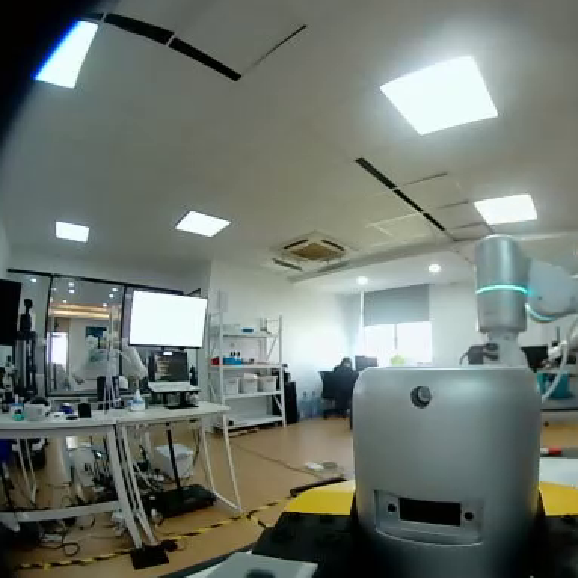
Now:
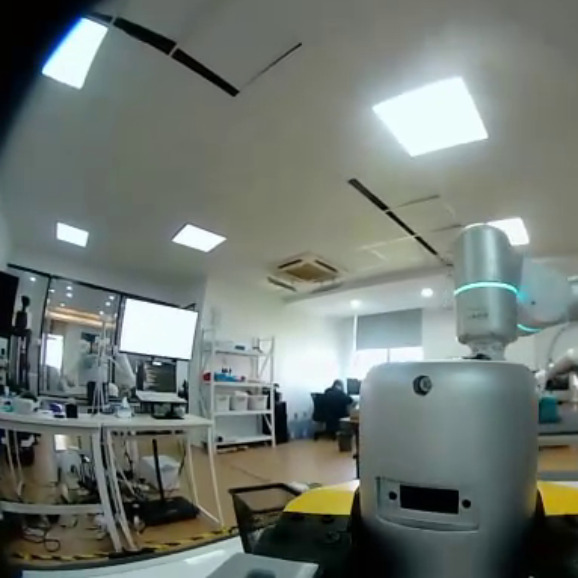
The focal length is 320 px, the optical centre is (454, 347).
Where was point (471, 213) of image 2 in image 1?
[480, 191]
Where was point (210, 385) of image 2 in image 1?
[219, 369]
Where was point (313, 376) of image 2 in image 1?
[321, 354]
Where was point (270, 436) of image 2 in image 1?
[281, 417]
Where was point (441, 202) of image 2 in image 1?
[449, 179]
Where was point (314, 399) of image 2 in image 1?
[323, 377]
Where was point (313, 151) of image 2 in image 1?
[319, 132]
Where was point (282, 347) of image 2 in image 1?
[290, 327]
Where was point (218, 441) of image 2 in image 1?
[229, 425]
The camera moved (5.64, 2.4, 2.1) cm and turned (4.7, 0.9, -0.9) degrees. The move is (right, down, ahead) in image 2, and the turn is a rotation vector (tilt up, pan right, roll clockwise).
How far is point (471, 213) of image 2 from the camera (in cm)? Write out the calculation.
Match in image 1: (480, 191)
Lens distortion: too large to triangulate
Estimated depth ~ 294.3 cm
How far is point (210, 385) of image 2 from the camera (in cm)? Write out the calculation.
Match in image 1: (219, 369)
Lens distortion: too large to triangulate
Estimated depth ~ 336.7 cm
